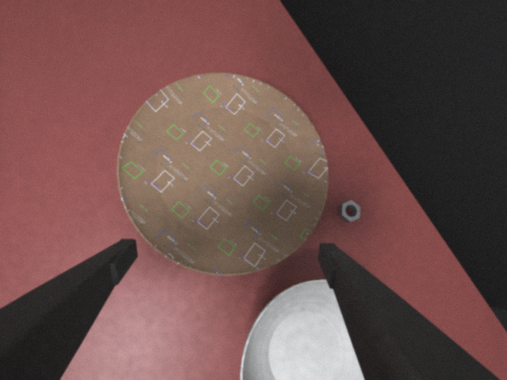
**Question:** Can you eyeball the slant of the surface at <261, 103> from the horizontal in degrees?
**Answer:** about 22 degrees

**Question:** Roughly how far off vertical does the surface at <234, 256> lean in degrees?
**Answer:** about 67 degrees

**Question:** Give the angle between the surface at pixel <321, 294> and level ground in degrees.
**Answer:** about 49 degrees

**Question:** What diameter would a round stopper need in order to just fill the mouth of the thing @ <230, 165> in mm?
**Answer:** about 190 mm

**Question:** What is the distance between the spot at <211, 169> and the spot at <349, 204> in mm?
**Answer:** about 141 mm

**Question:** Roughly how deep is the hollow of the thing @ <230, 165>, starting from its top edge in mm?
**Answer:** about 14 mm

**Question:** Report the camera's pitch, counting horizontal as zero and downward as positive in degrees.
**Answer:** about 73 degrees

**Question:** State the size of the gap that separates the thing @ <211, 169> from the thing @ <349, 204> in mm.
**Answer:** about 22 mm

